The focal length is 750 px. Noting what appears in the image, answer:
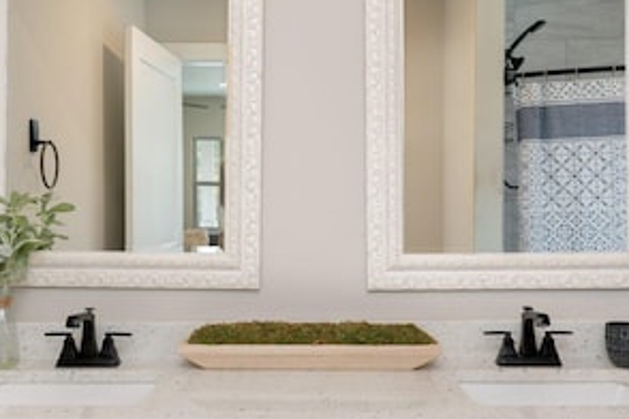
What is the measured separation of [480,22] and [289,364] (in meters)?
1.04

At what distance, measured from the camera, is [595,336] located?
79.3 inches

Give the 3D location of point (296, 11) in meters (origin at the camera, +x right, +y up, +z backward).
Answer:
(-0.05, 0.54, -2.04)

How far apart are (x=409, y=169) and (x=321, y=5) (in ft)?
1.66

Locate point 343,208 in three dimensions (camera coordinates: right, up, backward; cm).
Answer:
(8, 0, -204)

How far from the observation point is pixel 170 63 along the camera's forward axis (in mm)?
2012

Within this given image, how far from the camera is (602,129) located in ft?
6.70

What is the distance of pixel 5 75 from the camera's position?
203cm

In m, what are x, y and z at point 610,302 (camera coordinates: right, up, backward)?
(0.80, -0.25, -2.04)

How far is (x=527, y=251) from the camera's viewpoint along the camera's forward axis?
204 cm

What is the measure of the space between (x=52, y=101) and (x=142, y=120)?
26 centimetres

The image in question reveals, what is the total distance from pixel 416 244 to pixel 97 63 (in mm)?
998

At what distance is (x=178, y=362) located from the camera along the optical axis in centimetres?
201

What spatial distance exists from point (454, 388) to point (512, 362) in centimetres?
28

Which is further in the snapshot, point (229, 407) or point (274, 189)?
point (274, 189)

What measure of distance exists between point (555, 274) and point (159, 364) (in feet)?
3.59

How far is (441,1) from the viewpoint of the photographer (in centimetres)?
204

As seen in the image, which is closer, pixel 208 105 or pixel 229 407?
pixel 229 407

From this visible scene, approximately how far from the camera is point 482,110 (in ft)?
6.65

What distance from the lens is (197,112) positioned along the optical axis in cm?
202
